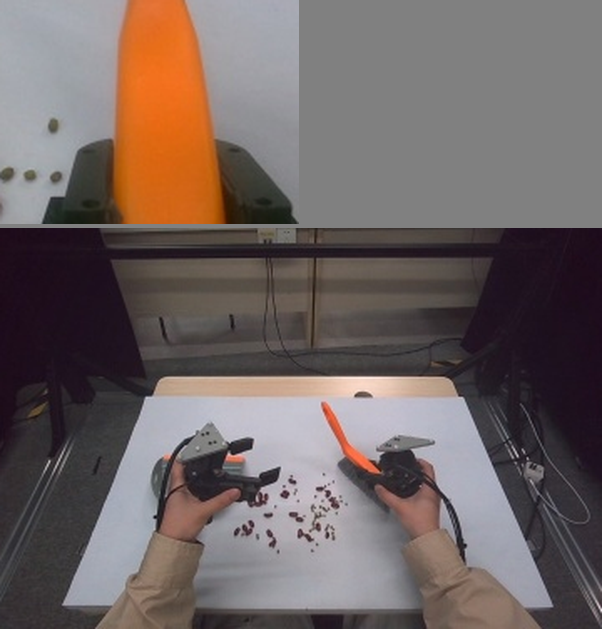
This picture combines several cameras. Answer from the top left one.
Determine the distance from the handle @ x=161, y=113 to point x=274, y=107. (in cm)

11.4 centimeters

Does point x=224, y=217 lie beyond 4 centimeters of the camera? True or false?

True

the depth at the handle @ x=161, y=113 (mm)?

87 millimeters

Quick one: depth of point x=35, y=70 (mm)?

202 millimeters

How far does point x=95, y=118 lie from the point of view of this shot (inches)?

7.2 inches

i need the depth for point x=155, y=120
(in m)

0.086 meters

